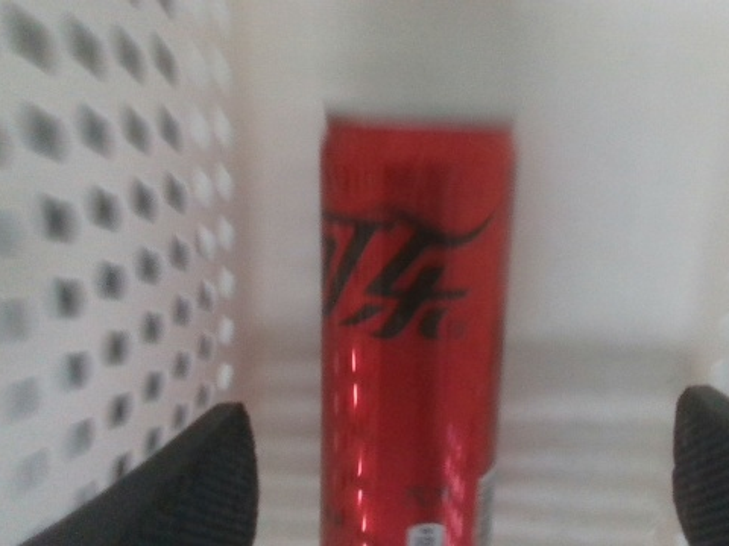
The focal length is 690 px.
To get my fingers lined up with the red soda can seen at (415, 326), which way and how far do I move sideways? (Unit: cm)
left by 1.3 centimeters
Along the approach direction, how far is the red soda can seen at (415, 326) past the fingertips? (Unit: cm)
approx. 4.9 centimeters
